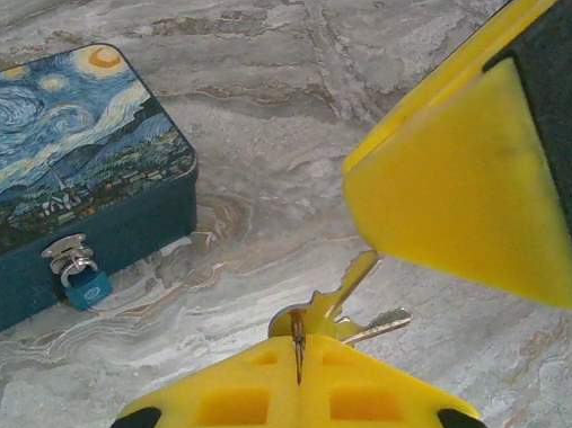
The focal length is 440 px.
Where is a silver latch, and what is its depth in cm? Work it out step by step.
Location: (69, 256)
Opposite edges: (52, 270), (90, 248)
Size in the image = √((90 − 52)² + (270 − 248)²) = 44 px
Actual size ≈ 2.3 cm
Depth = focal length × actual size ÷ size in the image = 440 × 2.3 ÷ 44 = 23.0 cm
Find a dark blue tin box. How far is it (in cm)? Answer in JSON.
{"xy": [52, 149], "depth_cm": 25.0}
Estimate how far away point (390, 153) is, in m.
0.070
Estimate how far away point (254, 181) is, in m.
0.350
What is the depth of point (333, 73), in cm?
43.5
